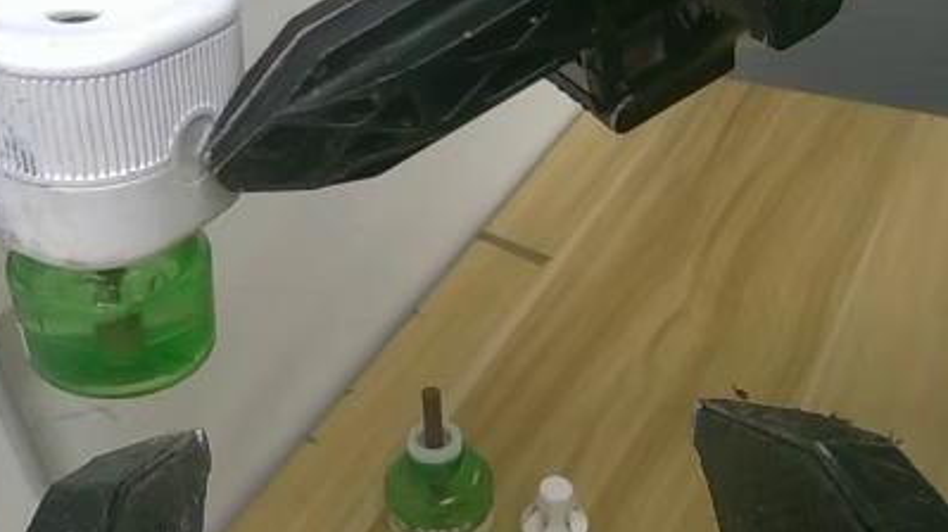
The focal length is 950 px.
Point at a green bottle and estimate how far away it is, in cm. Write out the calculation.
Pixel: (438, 490)
Edges: (390, 472), (490, 472)
Size in pixels = 490 - 390 = 100 px
Physical size ≈ 4.0 cm
Distance from the camera = focal length · physical size / size in pixels = 950 · 4.0 / 100 = 38.0 cm
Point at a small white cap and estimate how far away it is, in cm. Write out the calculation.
Pixel: (554, 526)
Edges: (521, 526), (588, 526)
Size in pixels = 588 - 521 = 67 px
Physical size ≈ 2.6 cm
Distance from the camera = focal length · physical size / size in pixels = 950 · 2.6 / 67 = 36.9 cm
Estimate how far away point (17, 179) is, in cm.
15.7
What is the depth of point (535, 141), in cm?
59.8
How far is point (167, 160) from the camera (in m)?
0.161
